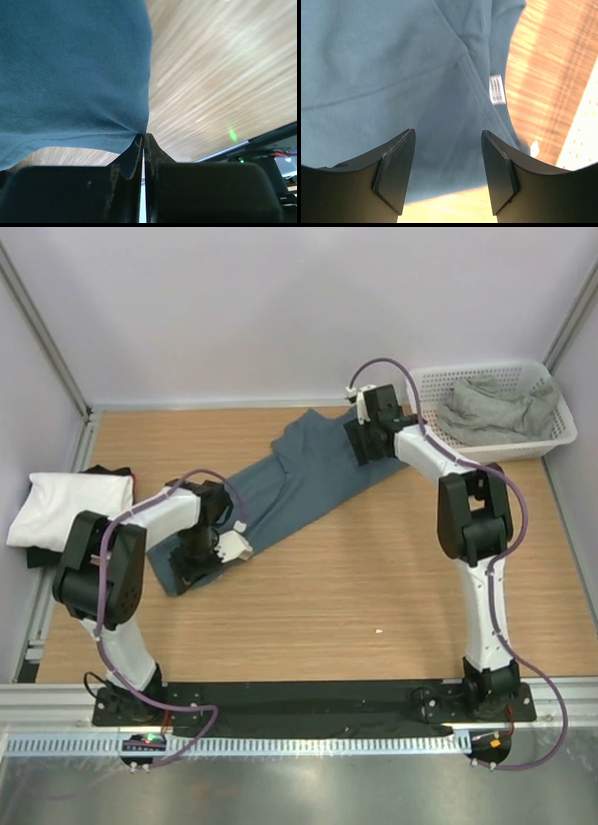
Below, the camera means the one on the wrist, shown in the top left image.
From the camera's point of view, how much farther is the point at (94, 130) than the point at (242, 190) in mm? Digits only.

120

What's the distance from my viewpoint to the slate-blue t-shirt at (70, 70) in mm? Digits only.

99

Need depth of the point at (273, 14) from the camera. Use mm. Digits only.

82

